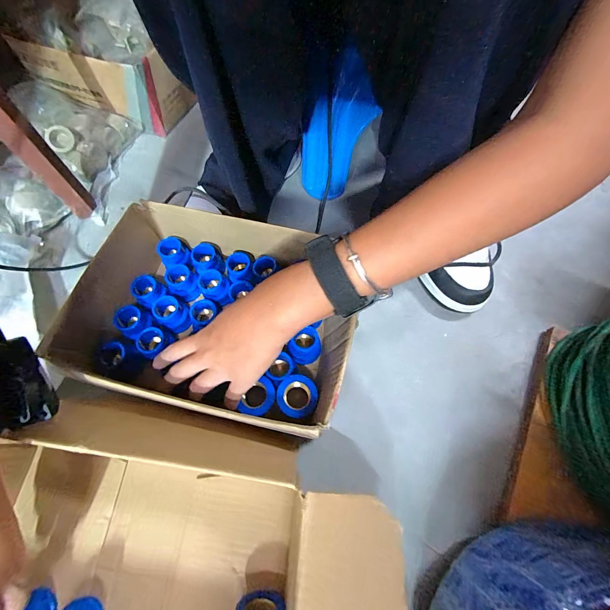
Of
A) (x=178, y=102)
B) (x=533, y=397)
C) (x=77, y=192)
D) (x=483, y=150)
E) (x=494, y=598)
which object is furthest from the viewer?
(x=178, y=102)

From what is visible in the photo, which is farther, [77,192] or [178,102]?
[178,102]

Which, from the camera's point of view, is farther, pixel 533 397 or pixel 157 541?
pixel 533 397

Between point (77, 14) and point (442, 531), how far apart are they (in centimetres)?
83.9

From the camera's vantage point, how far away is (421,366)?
387 millimetres

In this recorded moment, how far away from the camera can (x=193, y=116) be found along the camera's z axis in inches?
22.53

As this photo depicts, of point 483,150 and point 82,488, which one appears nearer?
point 483,150

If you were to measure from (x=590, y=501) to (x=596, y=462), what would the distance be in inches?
1.38

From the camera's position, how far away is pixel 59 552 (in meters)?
0.295

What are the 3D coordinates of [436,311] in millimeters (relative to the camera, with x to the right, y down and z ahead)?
(175, 6, 412)

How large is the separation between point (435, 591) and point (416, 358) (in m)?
0.215

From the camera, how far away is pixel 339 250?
0.222m

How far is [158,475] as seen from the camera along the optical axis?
32.7cm

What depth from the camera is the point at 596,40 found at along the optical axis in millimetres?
140

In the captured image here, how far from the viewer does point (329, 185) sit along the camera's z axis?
1.506 ft

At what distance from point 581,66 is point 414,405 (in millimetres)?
323

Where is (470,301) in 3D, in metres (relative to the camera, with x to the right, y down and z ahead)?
(0.215, -0.007, 0.403)

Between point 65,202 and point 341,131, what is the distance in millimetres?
426

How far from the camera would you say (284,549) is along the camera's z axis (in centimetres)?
30.4

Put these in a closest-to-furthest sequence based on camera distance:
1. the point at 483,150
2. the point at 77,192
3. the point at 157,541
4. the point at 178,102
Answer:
the point at 483,150
the point at 157,541
the point at 77,192
the point at 178,102

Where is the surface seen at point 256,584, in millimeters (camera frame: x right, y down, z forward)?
(-46, 261, 295)

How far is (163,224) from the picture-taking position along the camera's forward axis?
383mm

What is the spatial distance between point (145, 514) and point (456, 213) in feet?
1.299
